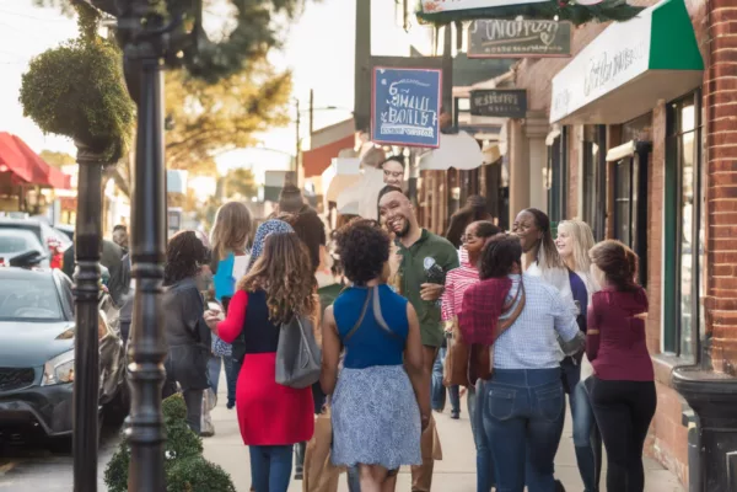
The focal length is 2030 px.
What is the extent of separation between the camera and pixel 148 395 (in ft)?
28.6

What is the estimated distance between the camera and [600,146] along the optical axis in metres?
21.0

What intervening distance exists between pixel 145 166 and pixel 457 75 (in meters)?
36.1

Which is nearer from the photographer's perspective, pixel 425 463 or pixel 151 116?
pixel 151 116

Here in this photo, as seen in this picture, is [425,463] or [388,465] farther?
[425,463]

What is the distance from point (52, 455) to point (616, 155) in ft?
21.6

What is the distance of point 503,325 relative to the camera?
10.4 meters

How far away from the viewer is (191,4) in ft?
28.3

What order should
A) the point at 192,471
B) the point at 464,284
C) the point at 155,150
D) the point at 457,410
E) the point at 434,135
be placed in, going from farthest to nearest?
the point at 434,135 → the point at 457,410 → the point at 464,284 → the point at 192,471 → the point at 155,150

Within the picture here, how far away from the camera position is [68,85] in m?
11.8

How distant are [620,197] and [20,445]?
22.2 feet

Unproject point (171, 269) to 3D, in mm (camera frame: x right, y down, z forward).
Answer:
(-1317, 160, 13569)

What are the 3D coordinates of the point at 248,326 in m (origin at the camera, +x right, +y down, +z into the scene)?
(-0.63, 0.42, 10.72)

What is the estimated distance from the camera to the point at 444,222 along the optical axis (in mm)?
45368

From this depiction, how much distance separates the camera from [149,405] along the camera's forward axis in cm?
874

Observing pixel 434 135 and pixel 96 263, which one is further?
pixel 434 135

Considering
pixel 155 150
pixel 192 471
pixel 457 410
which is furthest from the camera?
pixel 457 410

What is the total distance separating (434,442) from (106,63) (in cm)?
299

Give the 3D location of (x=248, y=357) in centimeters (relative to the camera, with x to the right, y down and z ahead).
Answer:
(-63, 59, 1076)

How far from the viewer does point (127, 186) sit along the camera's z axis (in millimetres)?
72785

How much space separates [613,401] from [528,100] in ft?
60.3

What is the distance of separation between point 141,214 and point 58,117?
3315mm

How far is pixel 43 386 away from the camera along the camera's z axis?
15.2 m
